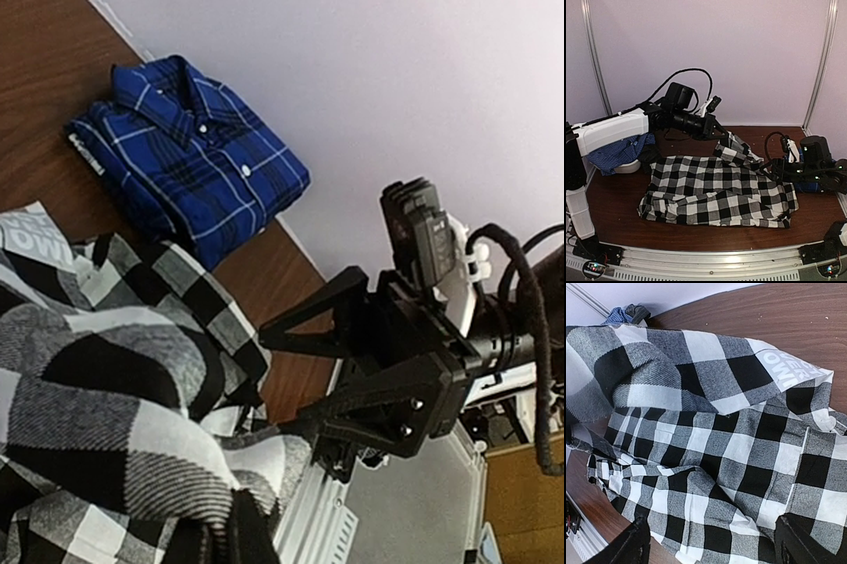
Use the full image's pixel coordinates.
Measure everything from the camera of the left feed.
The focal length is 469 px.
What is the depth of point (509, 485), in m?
2.188
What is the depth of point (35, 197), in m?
0.392
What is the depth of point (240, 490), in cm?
9.3
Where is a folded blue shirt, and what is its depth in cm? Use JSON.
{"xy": [190, 156], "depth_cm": 49.0}
